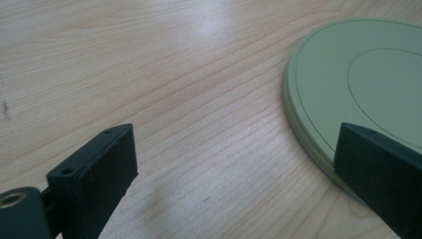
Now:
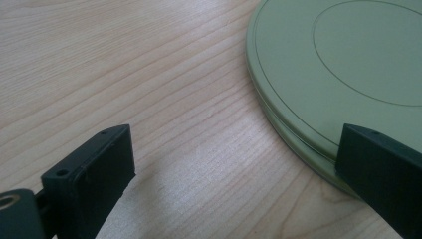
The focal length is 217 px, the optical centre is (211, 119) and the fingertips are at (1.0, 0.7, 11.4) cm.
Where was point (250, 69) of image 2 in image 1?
[287, 89]
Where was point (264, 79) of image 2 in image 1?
[298, 100]
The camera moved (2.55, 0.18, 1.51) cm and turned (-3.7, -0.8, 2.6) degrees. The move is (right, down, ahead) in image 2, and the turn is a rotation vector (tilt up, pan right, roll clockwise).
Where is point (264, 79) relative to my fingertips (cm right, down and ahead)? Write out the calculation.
Match in image 1: (298, 100)
Lens distortion: small
Without the rotation = (298, 100) rotated by (3.7, 0.8, -2.6) degrees = (301, 82)
Disparity in x = 301 − 264 = 37 px
Pixels from centre = 301 − 211 = 90 px
Depth = (focal length × move right − pixels from centre × move ahead) / disparity = (217 × 2.55 − 90 × 1.51) / 37 = (553.35 − 135.9) / 37 = 417.45 / 37 = 11.3 cm
Right of the camera = (x − centre x) × depth / focal length = (264 − 211) × 11.3 / 217 = 2.8 cm
Down from the camera = (y − centre y) × depth / focal length = (79 − 119) × 11.3 / 217 = -2.1 cm
Offset = (right, down, depth) − fingertips = (2.8, -2.1, 11.3) − (1.0, 0.7, 11.4) = (1.8, -2.8, -0.1) cm
Is that point where the fingertips would close? no
